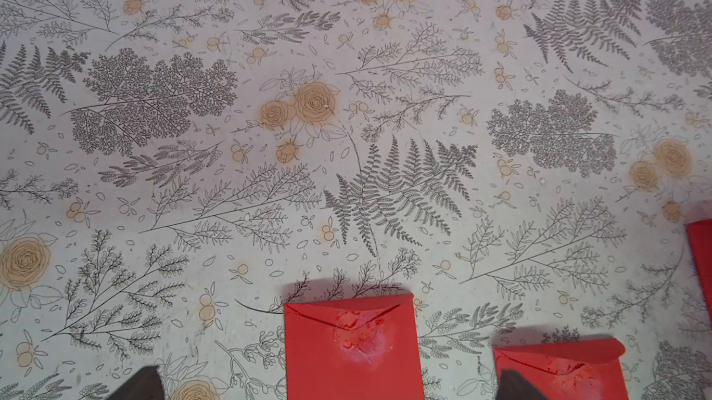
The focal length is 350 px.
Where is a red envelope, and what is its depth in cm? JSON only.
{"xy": [352, 350], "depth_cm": 27.9}
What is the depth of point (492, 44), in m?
0.366
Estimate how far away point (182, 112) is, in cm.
33.0
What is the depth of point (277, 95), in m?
0.339
